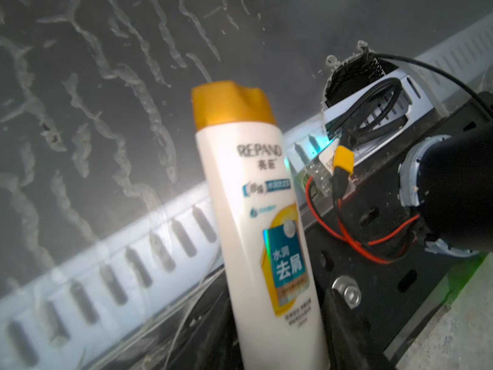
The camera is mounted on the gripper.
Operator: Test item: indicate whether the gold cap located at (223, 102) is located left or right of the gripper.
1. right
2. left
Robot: 2.
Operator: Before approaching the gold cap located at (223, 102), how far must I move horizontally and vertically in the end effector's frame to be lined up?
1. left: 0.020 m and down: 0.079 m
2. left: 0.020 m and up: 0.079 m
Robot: 2.
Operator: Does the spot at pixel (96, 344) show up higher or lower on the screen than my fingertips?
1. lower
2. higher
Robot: 1.
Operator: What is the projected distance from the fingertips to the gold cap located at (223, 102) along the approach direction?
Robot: 0.017 m
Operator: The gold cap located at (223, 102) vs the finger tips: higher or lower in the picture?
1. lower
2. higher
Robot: 2.
